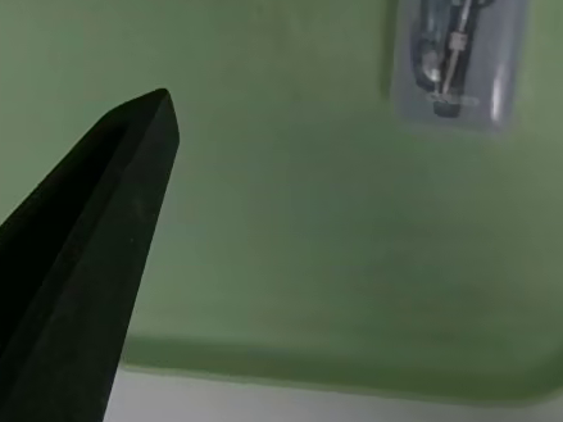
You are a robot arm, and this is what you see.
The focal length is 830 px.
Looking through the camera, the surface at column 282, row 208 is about 26.5 cm away.
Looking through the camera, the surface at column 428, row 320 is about 26.8 cm away.
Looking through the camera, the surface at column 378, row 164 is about 25.3 cm away.
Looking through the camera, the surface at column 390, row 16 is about 23.6 cm away.
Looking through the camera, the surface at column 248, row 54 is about 25.0 cm away.
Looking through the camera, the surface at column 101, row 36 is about 25.9 cm away.
